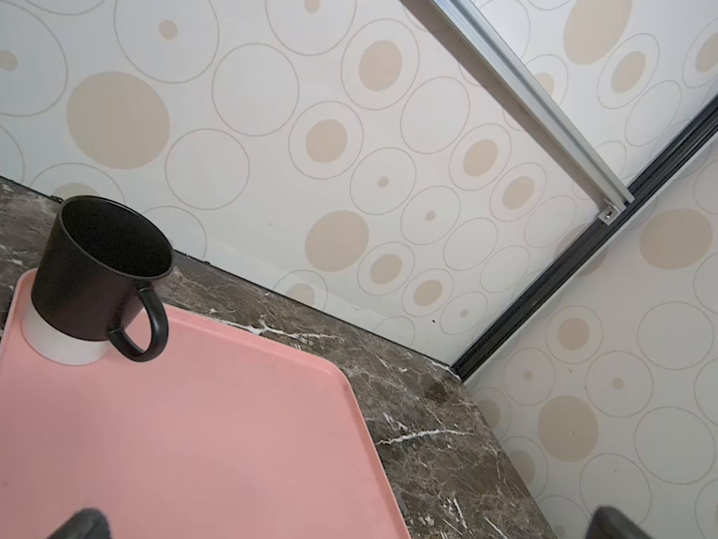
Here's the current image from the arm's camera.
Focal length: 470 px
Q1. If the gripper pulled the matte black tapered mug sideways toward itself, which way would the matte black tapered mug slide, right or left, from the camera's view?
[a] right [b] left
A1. [a] right

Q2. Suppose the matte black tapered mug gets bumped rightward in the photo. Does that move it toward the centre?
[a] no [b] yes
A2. [b] yes

